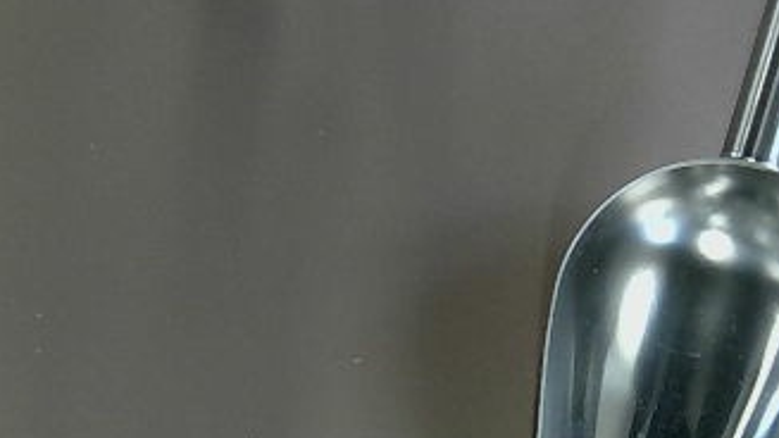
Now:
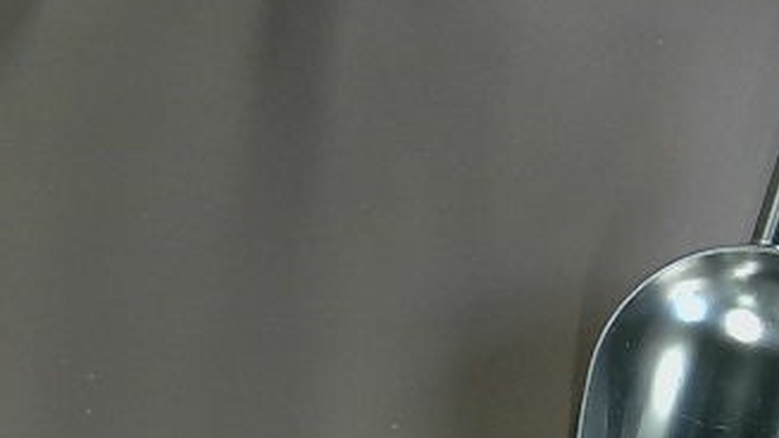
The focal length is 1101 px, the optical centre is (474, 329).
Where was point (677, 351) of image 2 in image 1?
[647, 274]
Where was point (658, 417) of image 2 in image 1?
[628, 344]
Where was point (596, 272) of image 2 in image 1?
[563, 196]
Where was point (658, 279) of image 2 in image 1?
[624, 197]
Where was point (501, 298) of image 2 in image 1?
[464, 225]
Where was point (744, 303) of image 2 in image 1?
[716, 223]
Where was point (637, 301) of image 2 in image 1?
[602, 221]
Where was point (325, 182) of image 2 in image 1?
[278, 107]
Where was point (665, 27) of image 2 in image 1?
out of view
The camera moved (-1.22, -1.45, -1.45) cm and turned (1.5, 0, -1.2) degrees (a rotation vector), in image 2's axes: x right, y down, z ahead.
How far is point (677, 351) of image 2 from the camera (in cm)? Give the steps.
Match in image 1: (647, 274)
Lens distortion: small
Without the rotation = (647, 274) rotated by (-1.5, 0, 1.2) degrees = (648, 306)
Parallax in y = 306 - 351 = -45 px
Pixels from centre = 306 - 329 = -23 px
Depth = (focal length * move down - pixels from centre * move ahead) / parallax = (1101 * (-1.45) - (-23) * (-1.45)) / (-45) = (-1596.45 - 33.35) / (-45) = -1629.8 / (-45) = 36.2 cm
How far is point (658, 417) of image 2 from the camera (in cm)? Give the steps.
Match in image 1: (628, 344)
Lens distortion: small
Without the rotation = (628, 344) rotated by (-1.5, 0, 1.2) degrees = (627, 376)
Parallax in y = 376 - 417 = -41 px
Pixels from centre = 376 - 329 = 47 px
Depth = (focal length * move down - pixels from centre * move ahead) / parallax = (1101 * (-1.45) - 47 * (-1.45)) / (-41) = (-1596.45 - (-68.15)) / (-41) = -1528.3 / (-41) = 37.3 cm
